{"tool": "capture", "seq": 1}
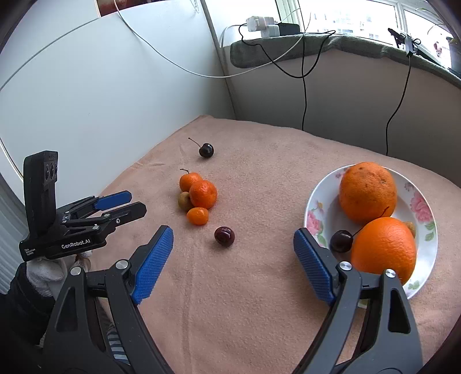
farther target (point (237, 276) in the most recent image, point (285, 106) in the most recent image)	Point (285, 106) in the most recent image.
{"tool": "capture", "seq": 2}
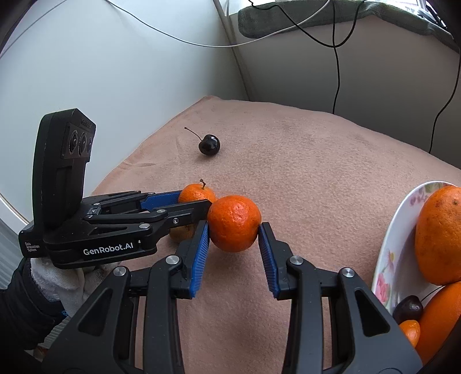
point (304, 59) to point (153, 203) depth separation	0.110 metres.
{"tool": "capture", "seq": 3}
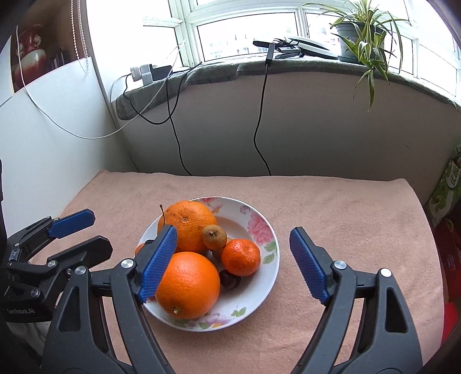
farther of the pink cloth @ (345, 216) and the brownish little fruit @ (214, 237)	The pink cloth.
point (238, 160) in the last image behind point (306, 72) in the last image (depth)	0.172 metres.
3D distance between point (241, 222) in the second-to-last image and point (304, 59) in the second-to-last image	0.357 metres.
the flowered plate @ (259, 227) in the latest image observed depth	0.205 metres.
